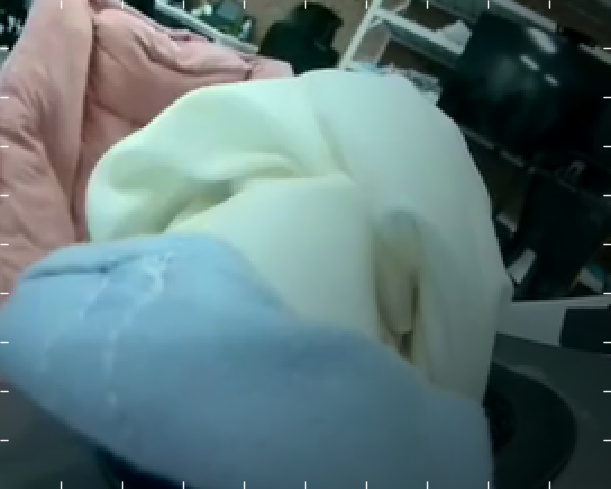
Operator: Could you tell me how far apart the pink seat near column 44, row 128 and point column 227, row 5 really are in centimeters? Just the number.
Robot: 303.3
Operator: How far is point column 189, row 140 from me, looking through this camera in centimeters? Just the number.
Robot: 8.1
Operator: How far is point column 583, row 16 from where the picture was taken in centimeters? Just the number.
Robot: 161.2
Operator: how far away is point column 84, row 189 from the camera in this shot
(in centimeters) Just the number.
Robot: 52.0
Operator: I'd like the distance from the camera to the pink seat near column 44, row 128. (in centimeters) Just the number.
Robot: 39.3
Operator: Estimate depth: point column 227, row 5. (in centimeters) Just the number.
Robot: 254.0
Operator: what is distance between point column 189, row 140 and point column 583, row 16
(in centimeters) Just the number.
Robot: 318.2
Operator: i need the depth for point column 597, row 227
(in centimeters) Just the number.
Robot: 109.2
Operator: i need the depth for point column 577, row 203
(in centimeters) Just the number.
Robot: 116.0
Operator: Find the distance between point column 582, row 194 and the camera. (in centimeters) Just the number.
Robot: 112.6
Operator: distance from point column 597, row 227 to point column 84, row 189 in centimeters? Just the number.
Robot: 171.0
